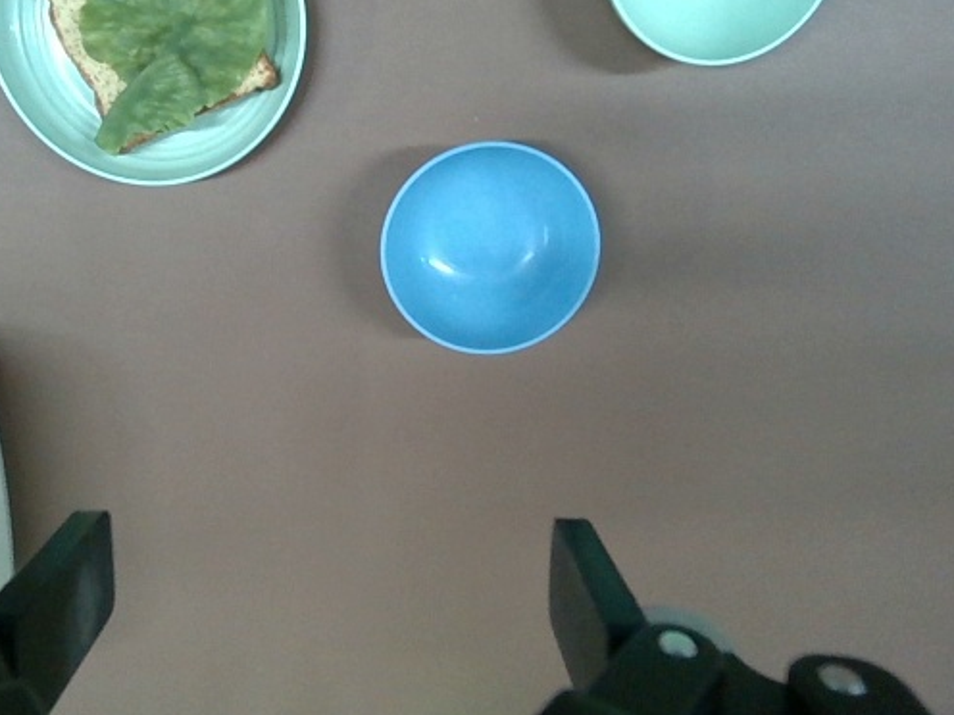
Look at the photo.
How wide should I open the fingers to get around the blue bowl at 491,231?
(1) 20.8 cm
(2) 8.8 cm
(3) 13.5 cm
(3)
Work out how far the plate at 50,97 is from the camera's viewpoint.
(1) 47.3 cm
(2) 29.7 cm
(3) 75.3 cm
(1)
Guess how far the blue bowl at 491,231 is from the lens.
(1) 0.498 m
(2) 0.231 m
(1)
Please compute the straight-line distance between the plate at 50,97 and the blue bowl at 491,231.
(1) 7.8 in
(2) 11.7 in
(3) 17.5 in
(2)
